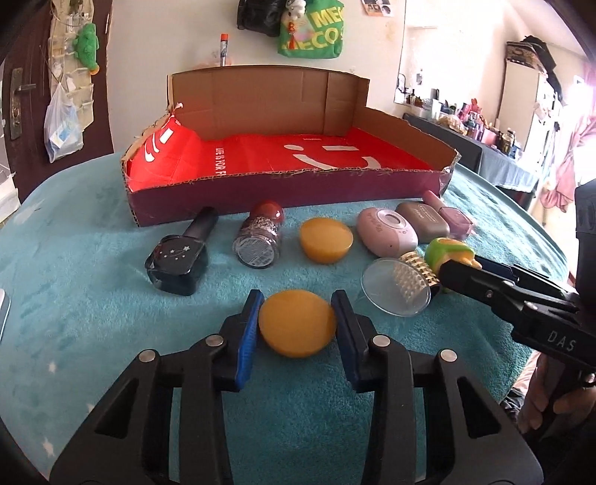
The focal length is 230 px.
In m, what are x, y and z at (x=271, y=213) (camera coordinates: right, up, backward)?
(-0.017, 0.017, -0.161)

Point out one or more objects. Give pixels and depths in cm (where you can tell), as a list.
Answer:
- teal blanket (92, 299)
- cardboard box (282, 186): 18.3 cm

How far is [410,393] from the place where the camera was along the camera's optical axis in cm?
4.9

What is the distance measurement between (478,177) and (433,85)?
1352mm

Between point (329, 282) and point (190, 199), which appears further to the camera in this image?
point (190, 199)

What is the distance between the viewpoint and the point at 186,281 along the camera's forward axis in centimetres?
11.9

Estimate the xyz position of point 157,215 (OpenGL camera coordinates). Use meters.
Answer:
(-0.116, 0.018, -0.166)

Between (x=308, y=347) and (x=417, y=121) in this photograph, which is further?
(x=417, y=121)

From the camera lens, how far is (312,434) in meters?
0.071

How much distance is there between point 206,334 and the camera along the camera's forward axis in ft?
0.349

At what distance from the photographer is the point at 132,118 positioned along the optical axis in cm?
91.8

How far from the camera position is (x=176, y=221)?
0.178m

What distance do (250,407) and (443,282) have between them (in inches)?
5.16

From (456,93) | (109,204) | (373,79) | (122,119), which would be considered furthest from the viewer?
(456,93)

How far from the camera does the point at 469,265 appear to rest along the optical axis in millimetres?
111

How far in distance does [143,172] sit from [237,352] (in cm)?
19.2

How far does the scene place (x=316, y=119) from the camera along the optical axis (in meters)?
0.402

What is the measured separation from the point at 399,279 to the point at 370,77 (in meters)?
1.434
